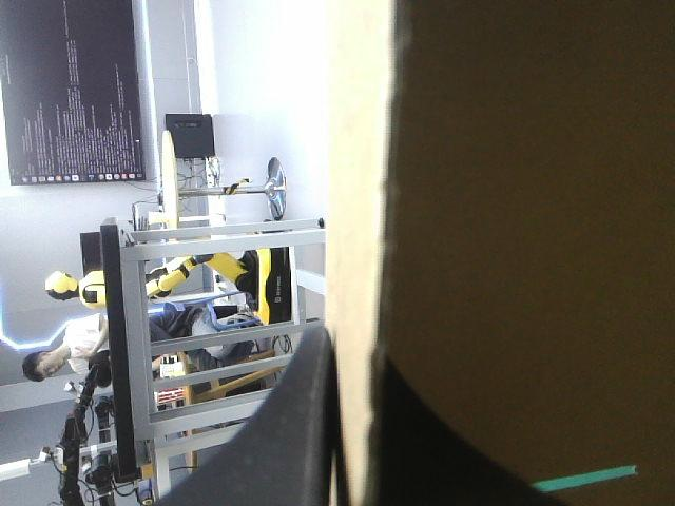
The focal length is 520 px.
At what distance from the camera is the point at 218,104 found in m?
4.42

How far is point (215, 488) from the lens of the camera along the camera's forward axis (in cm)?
6.2

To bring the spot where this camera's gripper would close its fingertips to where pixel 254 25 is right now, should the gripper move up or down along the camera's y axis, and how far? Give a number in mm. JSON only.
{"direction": "up", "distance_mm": 1340}

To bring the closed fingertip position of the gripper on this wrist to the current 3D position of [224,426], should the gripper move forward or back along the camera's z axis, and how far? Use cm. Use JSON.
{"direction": "forward", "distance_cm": 162.6}

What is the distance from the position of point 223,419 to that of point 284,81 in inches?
77.59

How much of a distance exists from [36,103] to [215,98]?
1624 millimetres

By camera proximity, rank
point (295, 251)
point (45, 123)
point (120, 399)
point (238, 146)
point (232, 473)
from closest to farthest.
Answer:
point (232, 473), point (120, 399), point (295, 251), point (238, 146), point (45, 123)

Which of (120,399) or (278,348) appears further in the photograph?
(278,348)

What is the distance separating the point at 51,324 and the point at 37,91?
212.8 centimetres

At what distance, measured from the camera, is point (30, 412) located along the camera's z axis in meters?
4.57

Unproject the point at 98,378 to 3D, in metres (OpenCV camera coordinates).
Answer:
(-1.042, 0.676, 2.337)

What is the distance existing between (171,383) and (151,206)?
3.06 metres

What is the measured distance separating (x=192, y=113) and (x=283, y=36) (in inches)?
90.33

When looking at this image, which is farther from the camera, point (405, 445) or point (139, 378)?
point (139, 378)

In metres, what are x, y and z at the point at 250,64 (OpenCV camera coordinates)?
(-0.563, -1.104, 3.552)

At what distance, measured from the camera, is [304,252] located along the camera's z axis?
2.60 m

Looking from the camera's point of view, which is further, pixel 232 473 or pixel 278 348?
pixel 278 348

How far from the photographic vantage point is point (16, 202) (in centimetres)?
476.7

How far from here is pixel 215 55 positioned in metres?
4.42

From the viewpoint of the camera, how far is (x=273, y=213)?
129.65 inches

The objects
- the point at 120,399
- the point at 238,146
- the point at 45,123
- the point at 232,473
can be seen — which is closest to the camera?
the point at 232,473

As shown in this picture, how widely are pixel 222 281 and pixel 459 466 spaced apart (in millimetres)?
3646

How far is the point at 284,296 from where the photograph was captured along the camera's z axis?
3.06 metres

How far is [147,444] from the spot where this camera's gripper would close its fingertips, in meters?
1.74

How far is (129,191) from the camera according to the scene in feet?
16.69

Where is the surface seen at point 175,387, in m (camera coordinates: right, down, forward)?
(-0.749, 0.763, 2.493)

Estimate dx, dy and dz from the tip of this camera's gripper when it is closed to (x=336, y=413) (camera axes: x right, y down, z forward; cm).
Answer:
(-0.1, 0.4, -2.1)
